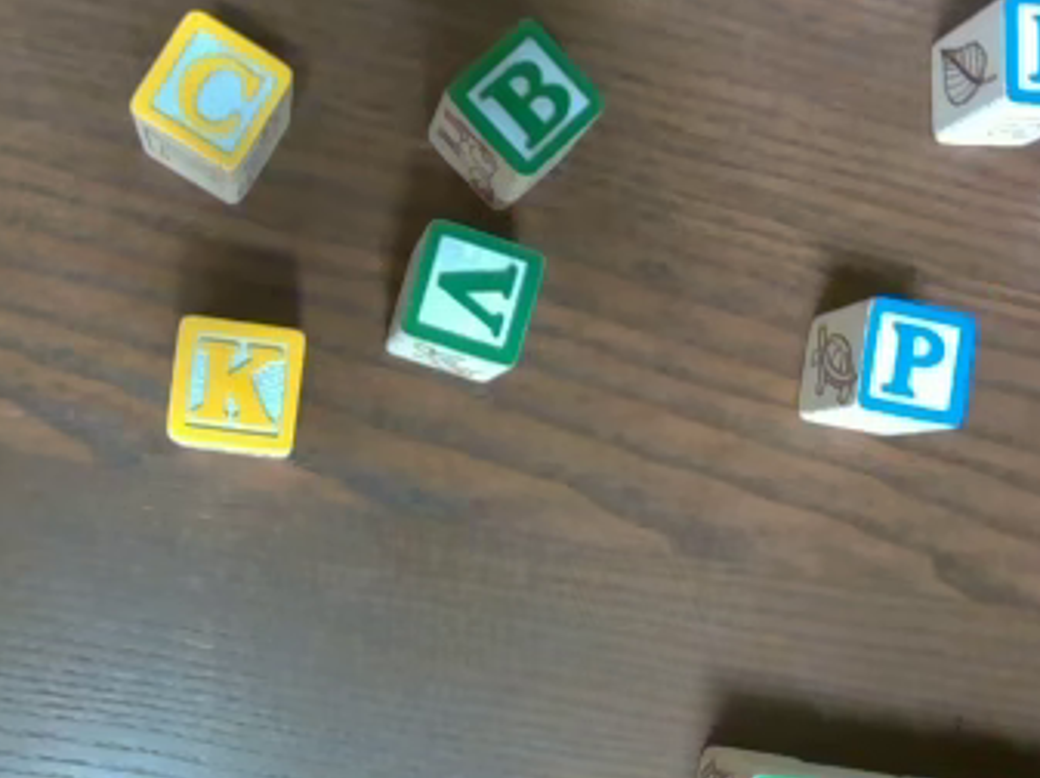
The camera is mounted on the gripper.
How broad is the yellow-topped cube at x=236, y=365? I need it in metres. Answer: 0.029 metres
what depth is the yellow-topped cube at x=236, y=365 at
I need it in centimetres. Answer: 24.0 centimetres
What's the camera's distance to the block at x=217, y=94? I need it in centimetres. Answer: 24.1 centimetres
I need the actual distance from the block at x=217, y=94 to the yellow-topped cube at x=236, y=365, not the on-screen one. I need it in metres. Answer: 0.066 metres
